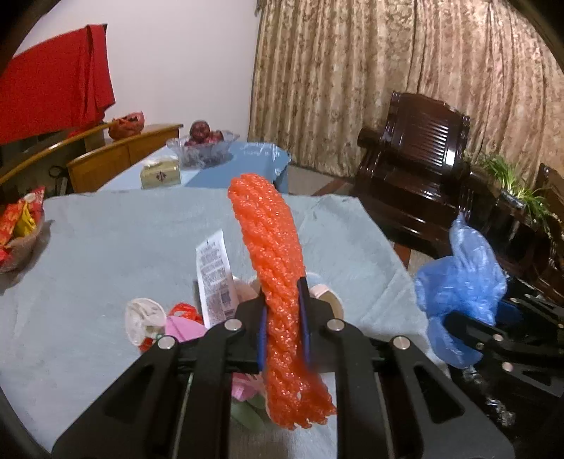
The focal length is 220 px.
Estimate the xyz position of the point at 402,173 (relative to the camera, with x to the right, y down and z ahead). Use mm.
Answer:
(851, -417, 1356)

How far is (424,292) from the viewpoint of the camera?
0.126 metres

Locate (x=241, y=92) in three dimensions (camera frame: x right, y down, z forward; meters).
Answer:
(-0.473, -1.546, 2.016)

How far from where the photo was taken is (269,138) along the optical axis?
2311mm

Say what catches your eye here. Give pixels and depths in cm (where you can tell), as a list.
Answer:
- dark wooden armchair (416, 170): 142.2 cm
- paper cup (328, 297)
- table (106, 240): 32.7 cm
- orange foam net (268, 240)
- fruit bowl (204, 148): 62.9 cm
- clear cup (145, 318)

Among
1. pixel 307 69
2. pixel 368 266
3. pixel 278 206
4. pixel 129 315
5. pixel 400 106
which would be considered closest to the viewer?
pixel 278 206

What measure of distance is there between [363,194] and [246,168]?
0.825 meters

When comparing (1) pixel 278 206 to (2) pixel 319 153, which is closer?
(1) pixel 278 206

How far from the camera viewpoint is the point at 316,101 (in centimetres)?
186.6

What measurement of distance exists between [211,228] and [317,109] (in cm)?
200.3

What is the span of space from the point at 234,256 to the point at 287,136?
2.150m

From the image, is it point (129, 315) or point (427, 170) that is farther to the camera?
point (427, 170)

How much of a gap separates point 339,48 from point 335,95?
1.683ft

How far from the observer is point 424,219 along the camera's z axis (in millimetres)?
1072

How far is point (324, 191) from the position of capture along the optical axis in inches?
70.20

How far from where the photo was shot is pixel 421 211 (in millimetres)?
1065

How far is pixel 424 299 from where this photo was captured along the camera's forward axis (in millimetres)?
125

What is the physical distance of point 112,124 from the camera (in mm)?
877
